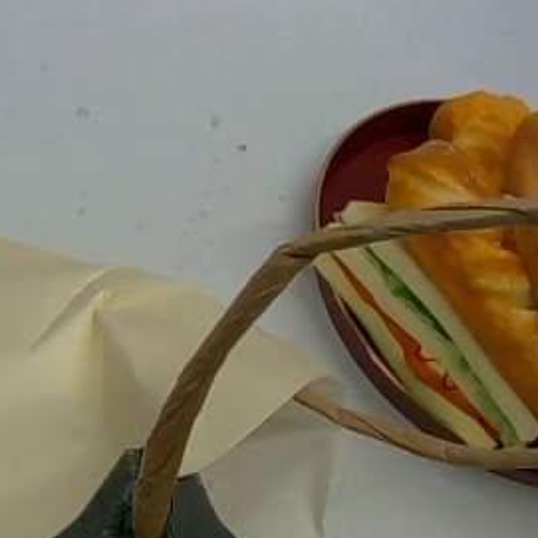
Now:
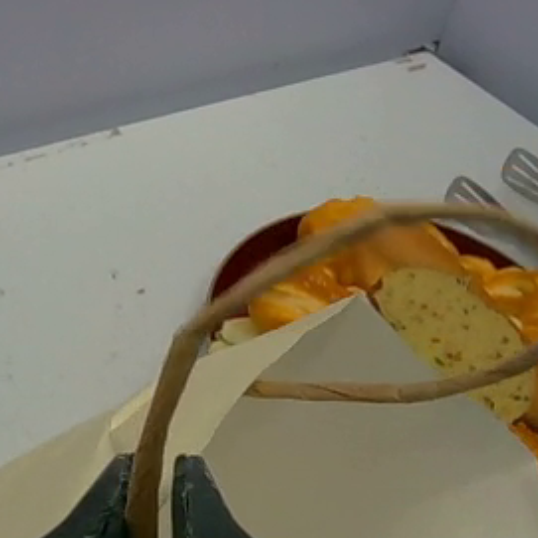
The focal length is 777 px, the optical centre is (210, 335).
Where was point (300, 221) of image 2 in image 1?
[438, 108]
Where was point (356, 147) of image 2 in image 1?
[502, 41]
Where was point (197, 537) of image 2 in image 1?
on the gripper
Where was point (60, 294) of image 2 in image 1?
[151, 130]
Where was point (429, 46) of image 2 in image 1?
out of view
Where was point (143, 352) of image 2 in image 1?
[236, 217]
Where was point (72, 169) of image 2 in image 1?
out of view
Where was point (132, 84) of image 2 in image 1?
out of view
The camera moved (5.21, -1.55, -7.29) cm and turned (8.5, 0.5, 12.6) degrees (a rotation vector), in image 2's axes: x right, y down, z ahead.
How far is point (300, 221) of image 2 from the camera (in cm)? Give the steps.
In image 1: (438, 108)
Lens distortion: small
Corrected for the turn = (438, 108) rotated by (-8.5, -0.5, -12.6) degrees = (382, 187)
Shift in x = 382 − 300 = 82 px
Pixels from centre = 382 − 210 = 172 px
Depth = (focal length × move right − pixels from centre × move ahead) ÷ shift = (777 × 5.21 − 172 × (-7.29)) ÷ 82 = (4048.17 − (-1253.88)) ÷ 82 = 5302.05 ÷ 82 = 64.7 cm
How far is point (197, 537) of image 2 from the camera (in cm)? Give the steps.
In image 1: it moves with the camera, so can't triangulate
Depth by eye ≈ 10.1 cm
